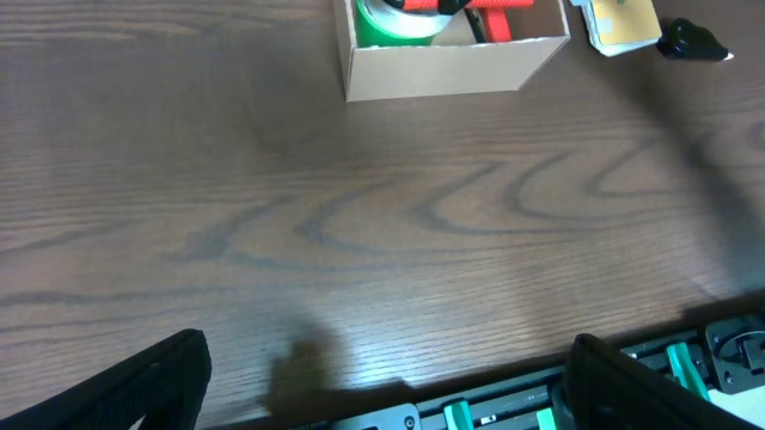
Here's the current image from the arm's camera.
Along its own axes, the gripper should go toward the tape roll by 0.3 cm to the right and 7.1 cm up.
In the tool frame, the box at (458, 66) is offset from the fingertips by 6.5 cm to the right, 3.9 cm up and 30.1 cm forward.
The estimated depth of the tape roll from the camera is 34.1 cm.
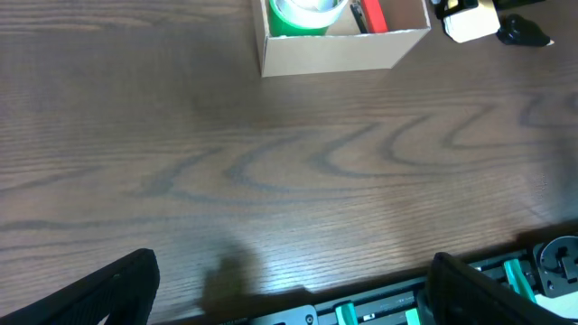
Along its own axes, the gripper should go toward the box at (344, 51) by 6.3 cm to the right and 3.8 cm up.
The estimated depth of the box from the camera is 35.0 cm.
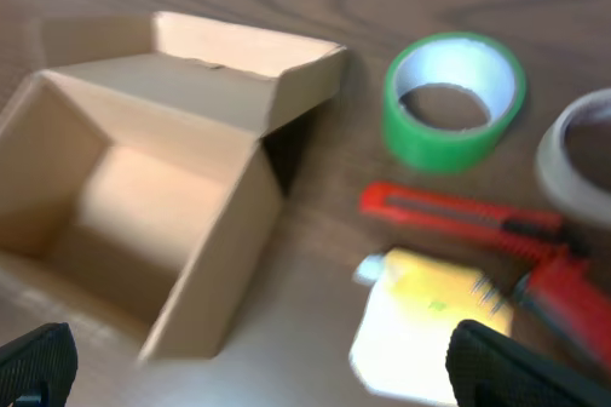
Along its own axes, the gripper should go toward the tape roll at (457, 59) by 14.3 cm to the right and 5.1 cm up.
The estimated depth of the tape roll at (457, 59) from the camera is 28.3 cm.
